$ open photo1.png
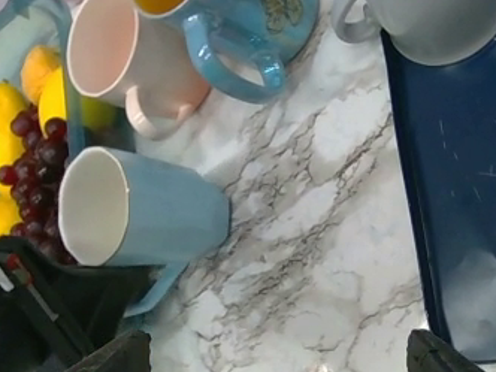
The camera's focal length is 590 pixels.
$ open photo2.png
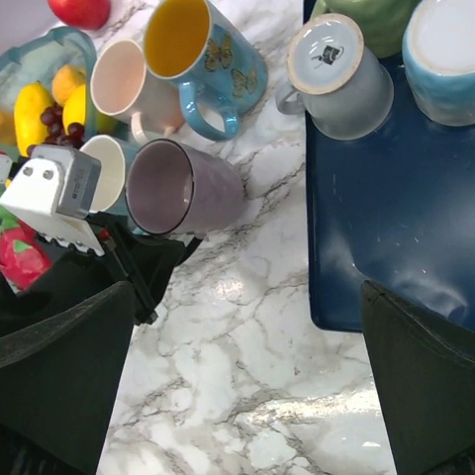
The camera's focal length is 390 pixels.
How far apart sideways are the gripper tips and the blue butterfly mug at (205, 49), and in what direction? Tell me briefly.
Around 4.2 cm to the left.

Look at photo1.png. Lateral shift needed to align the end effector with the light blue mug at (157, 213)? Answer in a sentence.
It comes to 9.3 cm to the left.

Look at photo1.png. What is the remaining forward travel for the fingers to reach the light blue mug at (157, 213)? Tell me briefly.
21.4 cm from the fingertips.

